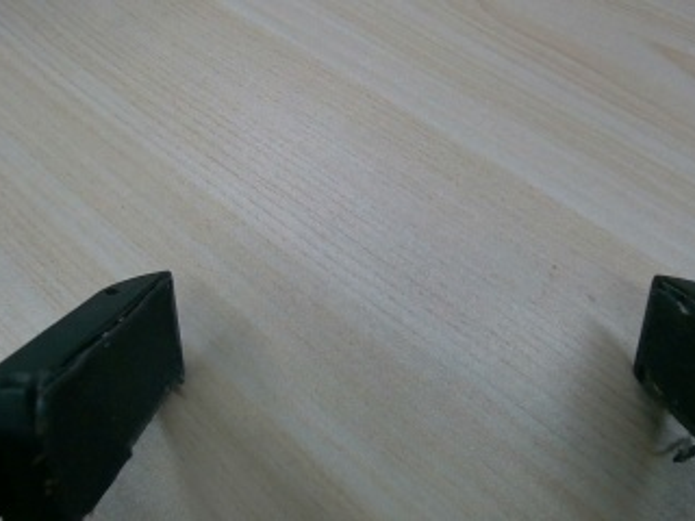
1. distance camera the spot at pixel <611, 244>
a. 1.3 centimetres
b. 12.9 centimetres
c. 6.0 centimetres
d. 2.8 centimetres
b.
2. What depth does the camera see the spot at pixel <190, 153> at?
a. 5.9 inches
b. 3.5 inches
a.
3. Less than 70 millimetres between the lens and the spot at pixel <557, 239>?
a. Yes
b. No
b.
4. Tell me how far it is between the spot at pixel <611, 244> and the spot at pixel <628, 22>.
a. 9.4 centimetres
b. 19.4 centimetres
a.
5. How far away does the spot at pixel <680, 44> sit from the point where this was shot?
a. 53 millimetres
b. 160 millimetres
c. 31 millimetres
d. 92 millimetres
b.
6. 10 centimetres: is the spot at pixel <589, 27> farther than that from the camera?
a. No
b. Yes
b.
